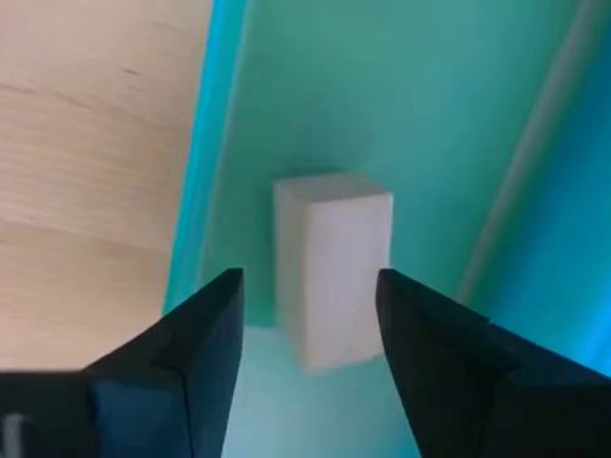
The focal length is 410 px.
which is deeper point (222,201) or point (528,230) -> Point (528,230)
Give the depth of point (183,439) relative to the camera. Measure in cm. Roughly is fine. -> 6 centimeters
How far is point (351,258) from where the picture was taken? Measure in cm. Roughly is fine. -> 13 centimeters
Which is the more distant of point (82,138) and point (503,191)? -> Point (503,191)
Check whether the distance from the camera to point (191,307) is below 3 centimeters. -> No
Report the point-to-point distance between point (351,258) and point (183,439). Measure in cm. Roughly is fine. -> 8 centimeters
